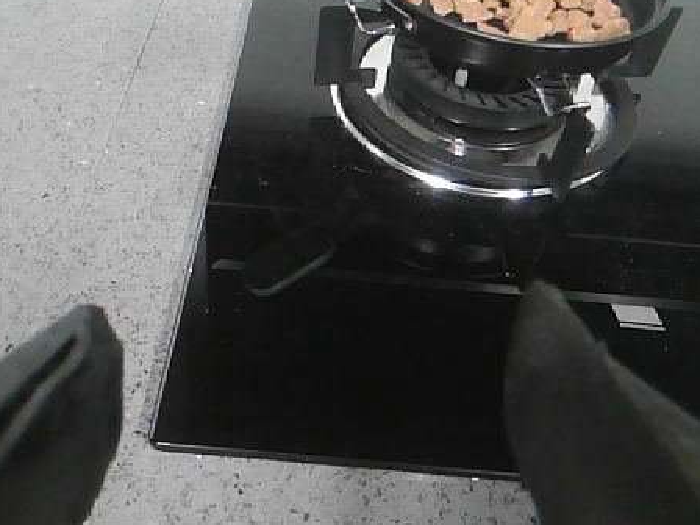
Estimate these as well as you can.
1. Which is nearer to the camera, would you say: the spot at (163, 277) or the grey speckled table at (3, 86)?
spot at (163, 277)
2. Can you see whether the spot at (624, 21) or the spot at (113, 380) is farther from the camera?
spot at (624, 21)
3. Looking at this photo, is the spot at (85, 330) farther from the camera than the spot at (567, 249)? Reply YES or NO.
NO
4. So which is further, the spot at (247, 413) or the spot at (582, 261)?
spot at (582, 261)
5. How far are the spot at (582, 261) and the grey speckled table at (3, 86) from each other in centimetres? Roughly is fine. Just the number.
34
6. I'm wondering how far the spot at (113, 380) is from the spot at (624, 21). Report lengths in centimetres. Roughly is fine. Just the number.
38
